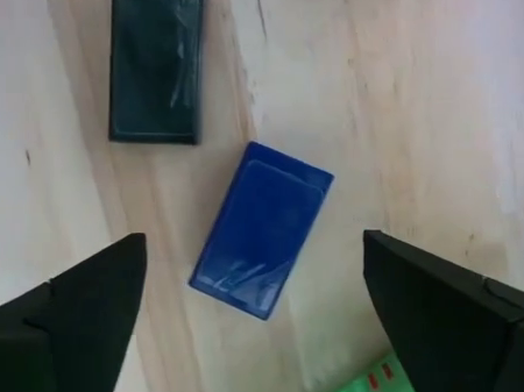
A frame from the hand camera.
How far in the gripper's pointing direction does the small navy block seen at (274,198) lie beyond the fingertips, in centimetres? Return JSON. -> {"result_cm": 4}
